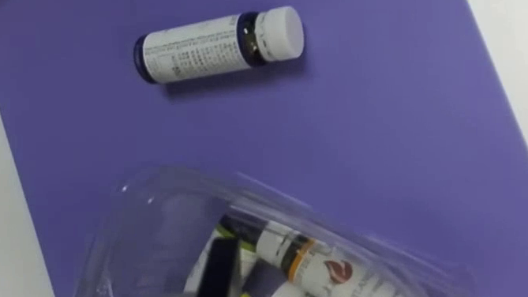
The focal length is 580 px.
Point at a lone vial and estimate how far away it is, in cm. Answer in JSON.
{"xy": [201, 49], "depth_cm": 25.4}
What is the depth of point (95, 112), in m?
0.31
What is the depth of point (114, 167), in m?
0.31
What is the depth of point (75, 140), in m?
0.32
